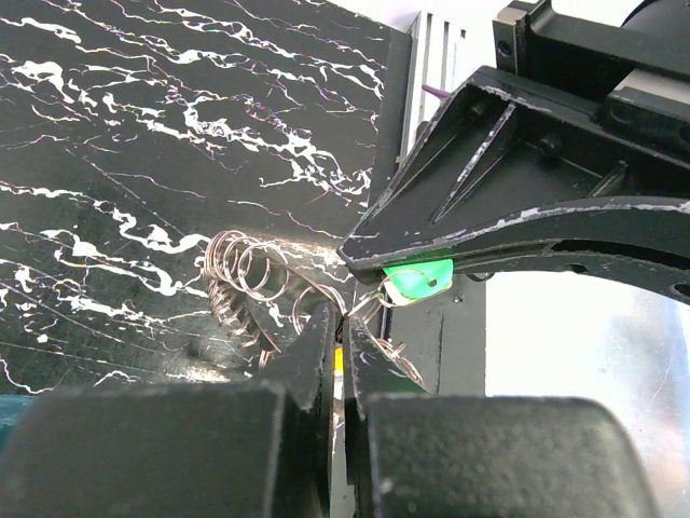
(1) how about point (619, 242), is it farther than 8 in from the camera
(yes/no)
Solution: No
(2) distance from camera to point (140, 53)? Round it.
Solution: Approximately 18 in
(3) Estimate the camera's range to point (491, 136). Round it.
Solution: Approximately 6 in
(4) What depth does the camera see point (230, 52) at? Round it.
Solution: Approximately 19 in
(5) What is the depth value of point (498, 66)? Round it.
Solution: Approximately 6 in
